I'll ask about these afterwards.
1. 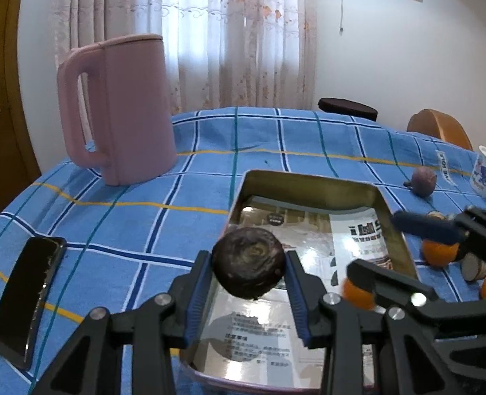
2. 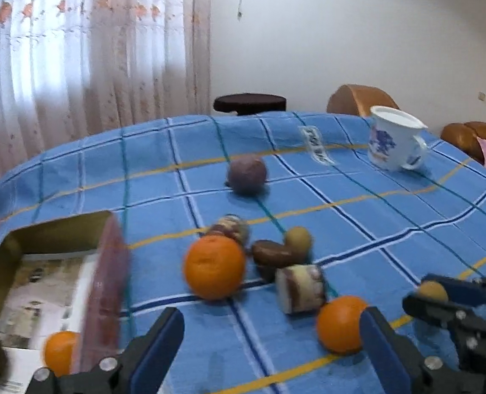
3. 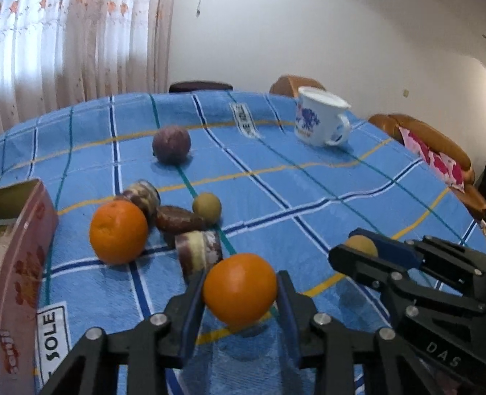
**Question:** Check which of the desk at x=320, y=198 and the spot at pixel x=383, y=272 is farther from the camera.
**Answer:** The desk at x=320, y=198 is further away.

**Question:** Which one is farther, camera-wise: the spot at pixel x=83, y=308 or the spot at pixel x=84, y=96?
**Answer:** The spot at pixel x=84, y=96.

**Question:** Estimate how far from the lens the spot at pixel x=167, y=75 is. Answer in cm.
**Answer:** It's about 214.8 centimetres away.

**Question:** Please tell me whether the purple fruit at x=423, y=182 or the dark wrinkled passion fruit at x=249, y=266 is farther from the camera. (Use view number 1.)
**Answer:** Probably the purple fruit.

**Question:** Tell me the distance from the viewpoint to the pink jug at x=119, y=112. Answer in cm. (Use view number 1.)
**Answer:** Close to 24.7 centimetres.

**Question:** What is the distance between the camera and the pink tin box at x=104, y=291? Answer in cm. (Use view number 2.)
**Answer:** It's about 15.1 centimetres away.

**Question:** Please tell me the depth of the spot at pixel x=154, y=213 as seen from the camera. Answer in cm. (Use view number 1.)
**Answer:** Around 24.0 centimetres.

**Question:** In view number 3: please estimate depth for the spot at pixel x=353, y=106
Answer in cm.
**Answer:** About 230.4 centimetres.

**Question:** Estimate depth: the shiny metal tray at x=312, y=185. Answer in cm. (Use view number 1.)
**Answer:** Approximately 23.1 centimetres.

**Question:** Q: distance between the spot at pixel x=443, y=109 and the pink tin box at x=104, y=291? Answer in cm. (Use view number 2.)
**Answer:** Straight line: 303.4 centimetres.

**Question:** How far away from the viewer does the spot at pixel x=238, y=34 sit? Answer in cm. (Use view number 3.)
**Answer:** 193.1 centimetres or so.

